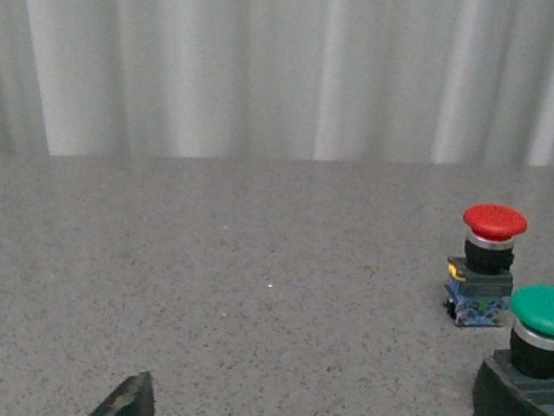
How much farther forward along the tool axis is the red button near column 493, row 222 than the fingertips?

roughly 9.3 inches

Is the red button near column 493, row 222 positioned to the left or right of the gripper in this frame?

right

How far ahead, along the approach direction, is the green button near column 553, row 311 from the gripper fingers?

roughly 5.5 inches

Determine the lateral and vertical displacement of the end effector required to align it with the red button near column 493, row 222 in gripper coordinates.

right by 5.6 inches, then down by 3.2 inches

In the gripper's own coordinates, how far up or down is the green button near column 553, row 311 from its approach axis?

down by 3.2 inches

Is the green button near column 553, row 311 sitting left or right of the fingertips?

right

